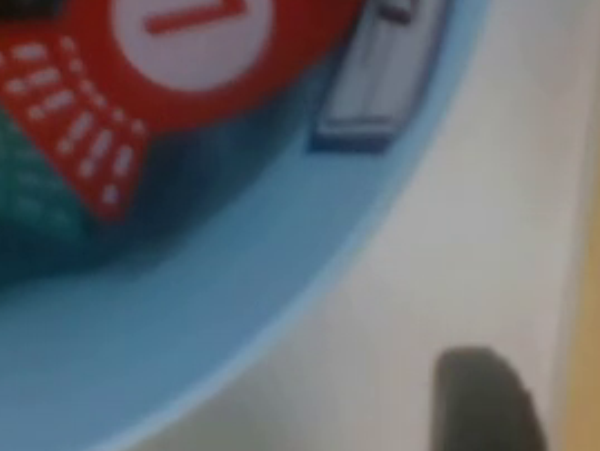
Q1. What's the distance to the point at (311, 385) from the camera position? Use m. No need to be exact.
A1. approximately 0.16m

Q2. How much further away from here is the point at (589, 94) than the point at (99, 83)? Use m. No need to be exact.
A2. approximately 0.03m

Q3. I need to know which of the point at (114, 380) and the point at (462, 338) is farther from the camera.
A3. the point at (462, 338)

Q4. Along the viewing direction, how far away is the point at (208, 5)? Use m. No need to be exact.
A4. approximately 0.13m

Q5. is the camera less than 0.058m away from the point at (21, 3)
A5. nope

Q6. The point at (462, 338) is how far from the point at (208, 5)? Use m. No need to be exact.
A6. approximately 0.06m

